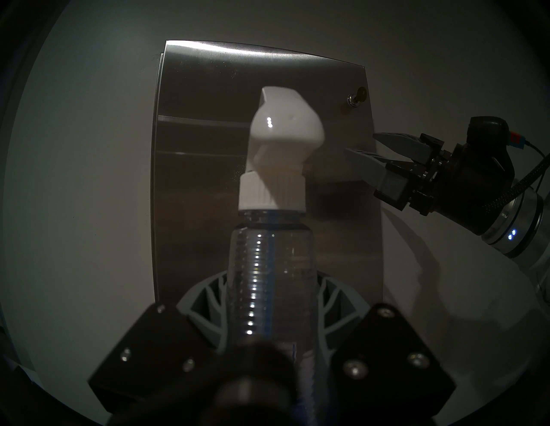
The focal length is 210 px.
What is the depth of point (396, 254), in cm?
37.5
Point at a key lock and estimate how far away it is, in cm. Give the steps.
Position in the image: (355, 99)
Opposite edges: (348, 104), (366, 90)
Span in the image = √((366 - 348)² + (104 - 90)²) = 23 px
Actual span ≈ 3.1 cm
Depth = focal length · actual span / span in the image = 210 · 3.1 / 23 = 28.3 cm
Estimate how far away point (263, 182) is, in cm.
9.6
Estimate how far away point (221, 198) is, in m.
0.246
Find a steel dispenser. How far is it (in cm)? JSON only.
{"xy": [196, 148], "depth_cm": 24.1}
